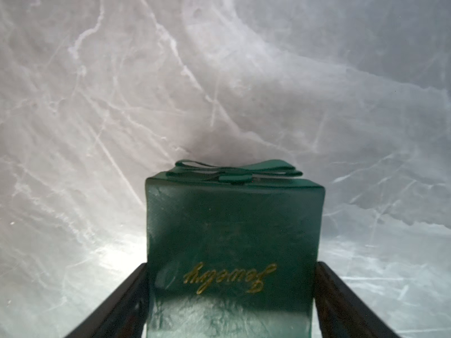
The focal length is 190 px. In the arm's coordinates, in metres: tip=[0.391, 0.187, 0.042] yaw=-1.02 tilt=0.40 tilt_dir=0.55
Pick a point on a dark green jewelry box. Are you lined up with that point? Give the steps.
Dark green jewelry box: at (233, 226)
Going straight down, the gripper lands at: (233, 272)
Offset right in the image ≈ 0.000 m
Offset up in the image ≈ 0.025 m
Image right, in the arm's axes = (cos(yaw), sin(yaw)) = (cos(-1.02), sin(-1.02)) = (0.523, -0.852)
Image up, in the arm's axes = (-sin(yaw), cos(yaw)) = (0.852, 0.523)
Move = offset right · image right + offset up · image up = 0.000 · (0.523, -0.852) + 0.025 · (0.852, 0.523) = (0.021, 0.013) m
New position = tip + move = (0.391, 0.187) + (0.021, 0.013) = (0.412, 0.200) m
Length of the move = √(0.021² + 0.013²) = 0.025 m
Lined up (within 0.02 m)? 0.025 ≥ 0.02, so no
